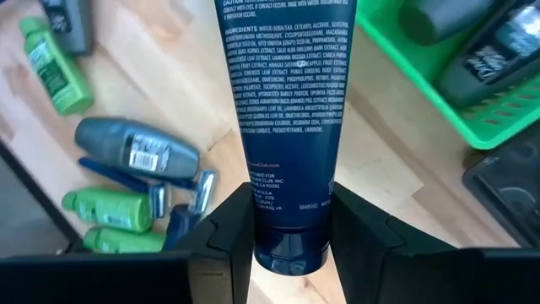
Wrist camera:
Q1. Suppose two copies of the dark grey bottle at (126, 143) slid sideways at the same speed in opposite directions. Which way, left or right, is the one that exits the photo last going?
A1. Right

Q2. Starting your eye at the dark blue tube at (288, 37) in the image and moving it to the dark grey bottle at (126, 143), does your gaze move right or left?
A2. Left

Q3. Which direction should the bright green small bottle at (59, 72) be nudged, right or left, to bring it sideways toward the dark blue tube in the picture?
A3. Right

Q4. In a depth map from this camera where larger values mean farther, would the bright green small bottle at (59, 72) have a smaller value than the dark blue tube?
A4. No

Q5. Towing the dark blue tube and the bright green small bottle at (59, 72) away from the lens together, is the dark blue tube the trailing one?
A5. Yes

